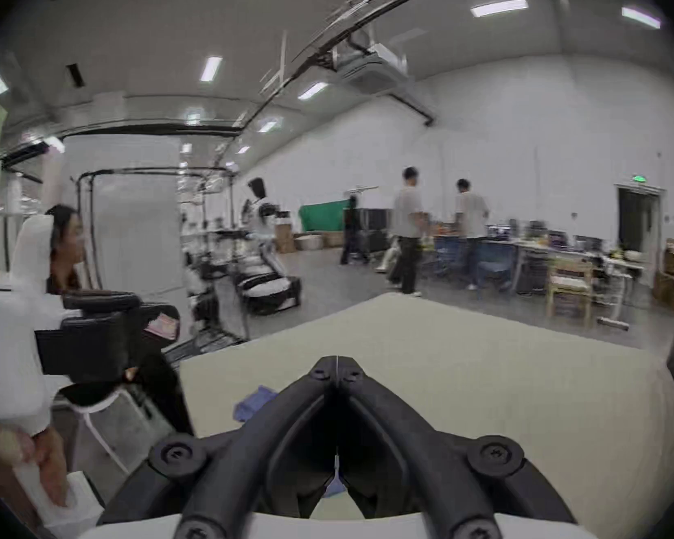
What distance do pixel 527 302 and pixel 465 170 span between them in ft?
13.07

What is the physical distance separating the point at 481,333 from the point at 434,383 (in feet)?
1.60

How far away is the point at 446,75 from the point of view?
14.773 ft

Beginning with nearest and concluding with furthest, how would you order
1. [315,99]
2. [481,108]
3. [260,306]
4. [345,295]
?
1. [260,306]
2. [345,295]
3. [481,108]
4. [315,99]

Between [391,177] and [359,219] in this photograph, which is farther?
[391,177]

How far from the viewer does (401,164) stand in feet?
21.00

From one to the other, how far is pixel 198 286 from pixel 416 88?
7.57 metres

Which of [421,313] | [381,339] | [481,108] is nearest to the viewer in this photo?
[381,339]

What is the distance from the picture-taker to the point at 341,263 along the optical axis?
5.61 m

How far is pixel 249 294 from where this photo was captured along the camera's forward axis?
2404 millimetres

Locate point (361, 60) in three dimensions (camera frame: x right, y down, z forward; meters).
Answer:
(0.342, -2.923, 2.353)

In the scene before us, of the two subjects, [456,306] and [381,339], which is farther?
[456,306]

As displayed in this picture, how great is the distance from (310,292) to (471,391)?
291.7 centimetres

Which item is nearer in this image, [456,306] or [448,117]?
[456,306]

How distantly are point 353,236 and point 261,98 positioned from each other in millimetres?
5266

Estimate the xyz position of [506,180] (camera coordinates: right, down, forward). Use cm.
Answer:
(401.4, -207.8, 423.9)

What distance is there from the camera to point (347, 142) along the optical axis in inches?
311.24

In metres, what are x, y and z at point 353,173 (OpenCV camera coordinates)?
(0.590, -3.498, 8.003)

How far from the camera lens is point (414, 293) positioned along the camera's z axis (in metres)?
3.14

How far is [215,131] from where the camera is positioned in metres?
4.61

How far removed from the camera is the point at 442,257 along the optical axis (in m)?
3.35

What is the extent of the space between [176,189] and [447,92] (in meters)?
6.86

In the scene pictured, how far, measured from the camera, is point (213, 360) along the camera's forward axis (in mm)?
865
